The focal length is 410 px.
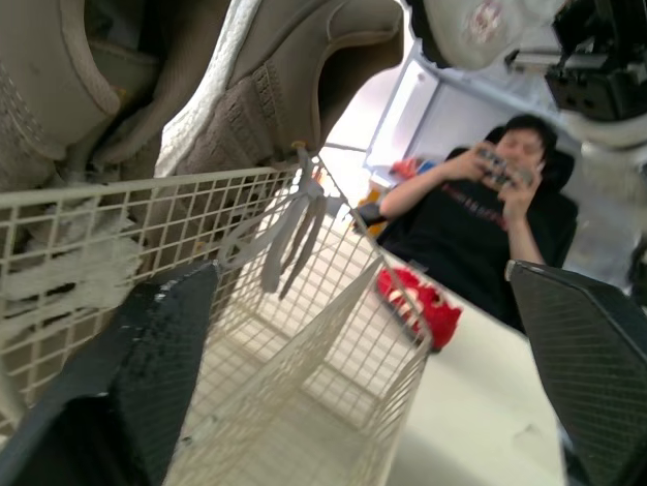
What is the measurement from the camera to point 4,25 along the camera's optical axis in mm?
88

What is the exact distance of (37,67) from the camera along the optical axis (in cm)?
9.3

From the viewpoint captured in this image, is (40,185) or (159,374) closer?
(159,374)

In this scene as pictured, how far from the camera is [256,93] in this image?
0.213m

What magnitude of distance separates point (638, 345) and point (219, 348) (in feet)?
1.096

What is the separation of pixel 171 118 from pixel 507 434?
1.539ft

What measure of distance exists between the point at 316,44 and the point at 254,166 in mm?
73

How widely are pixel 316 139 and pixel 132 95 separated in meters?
0.117

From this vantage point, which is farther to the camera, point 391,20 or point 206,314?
point 391,20

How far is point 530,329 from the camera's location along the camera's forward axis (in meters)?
0.092

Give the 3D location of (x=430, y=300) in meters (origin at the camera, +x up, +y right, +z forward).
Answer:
(-0.074, 0.139, 0.524)

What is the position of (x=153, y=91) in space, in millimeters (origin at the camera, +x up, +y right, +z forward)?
(52, -58, 138)

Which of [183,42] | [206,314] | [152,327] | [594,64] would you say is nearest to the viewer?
[152,327]

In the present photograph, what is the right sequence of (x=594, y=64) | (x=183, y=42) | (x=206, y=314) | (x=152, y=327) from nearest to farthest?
(x=152, y=327) → (x=206, y=314) → (x=183, y=42) → (x=594, y=64)

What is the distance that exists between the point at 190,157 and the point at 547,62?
20.1 centimetres

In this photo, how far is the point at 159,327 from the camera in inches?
2.66

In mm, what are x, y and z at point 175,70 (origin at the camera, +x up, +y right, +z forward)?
(58, -50, 136)

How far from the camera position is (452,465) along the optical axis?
0.362 metres

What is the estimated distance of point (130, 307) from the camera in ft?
0.227

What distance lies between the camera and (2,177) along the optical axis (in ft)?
0.348

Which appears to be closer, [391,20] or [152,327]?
[152,327]

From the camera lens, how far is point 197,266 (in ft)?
0.299

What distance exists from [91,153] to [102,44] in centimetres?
3.3
